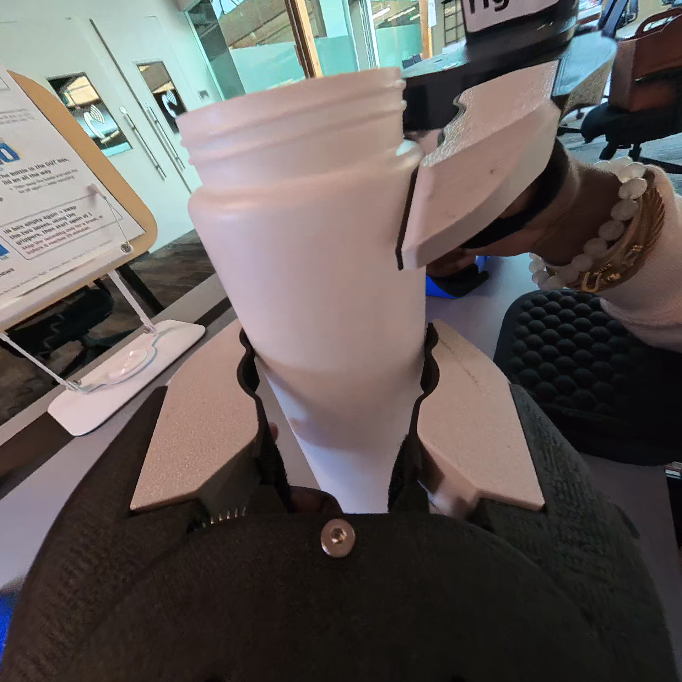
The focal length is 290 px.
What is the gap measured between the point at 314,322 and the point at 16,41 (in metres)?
5.294

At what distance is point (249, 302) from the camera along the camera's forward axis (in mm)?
86

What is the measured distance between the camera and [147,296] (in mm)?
1846

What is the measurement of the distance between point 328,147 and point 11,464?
56.6 centimetres

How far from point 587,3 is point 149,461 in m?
3.699

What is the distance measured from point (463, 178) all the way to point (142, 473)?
98 millimetres

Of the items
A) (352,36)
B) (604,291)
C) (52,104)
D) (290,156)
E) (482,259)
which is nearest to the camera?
(290,156)

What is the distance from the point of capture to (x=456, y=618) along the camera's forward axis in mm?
41

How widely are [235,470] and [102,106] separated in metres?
5.380

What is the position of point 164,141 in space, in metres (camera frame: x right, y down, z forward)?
(-2.546, -2.879, 4.130)

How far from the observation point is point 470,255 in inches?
6.61

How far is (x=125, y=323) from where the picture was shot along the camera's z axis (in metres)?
2.502

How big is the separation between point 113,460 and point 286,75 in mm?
6246

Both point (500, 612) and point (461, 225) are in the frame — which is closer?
point (500, 612)

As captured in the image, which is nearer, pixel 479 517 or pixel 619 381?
pixel 479 517

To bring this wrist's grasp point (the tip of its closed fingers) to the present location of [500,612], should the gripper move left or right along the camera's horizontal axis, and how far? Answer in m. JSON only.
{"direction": "right", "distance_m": 0.024}

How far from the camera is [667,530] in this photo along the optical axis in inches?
6.43

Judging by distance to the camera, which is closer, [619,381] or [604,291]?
[604,291]

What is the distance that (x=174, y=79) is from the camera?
13.534 feet

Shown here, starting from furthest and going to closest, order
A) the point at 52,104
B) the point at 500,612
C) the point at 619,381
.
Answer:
the point at 52,104 > the point at 619,381 > the point at 500,612

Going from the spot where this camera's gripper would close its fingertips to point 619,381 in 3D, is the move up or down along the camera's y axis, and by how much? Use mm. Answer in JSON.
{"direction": "down", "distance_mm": 40}

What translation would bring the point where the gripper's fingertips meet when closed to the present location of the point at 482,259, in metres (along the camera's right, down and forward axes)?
(0.171, -0.089, 0.201)

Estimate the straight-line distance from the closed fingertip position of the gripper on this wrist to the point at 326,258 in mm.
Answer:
73

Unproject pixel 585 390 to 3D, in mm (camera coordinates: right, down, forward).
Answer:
(184, 37, 215)

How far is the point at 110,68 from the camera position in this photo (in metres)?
3.534

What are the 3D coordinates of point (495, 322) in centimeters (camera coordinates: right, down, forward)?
(17.3, -2.1, 32.1)

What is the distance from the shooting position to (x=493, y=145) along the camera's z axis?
67mm
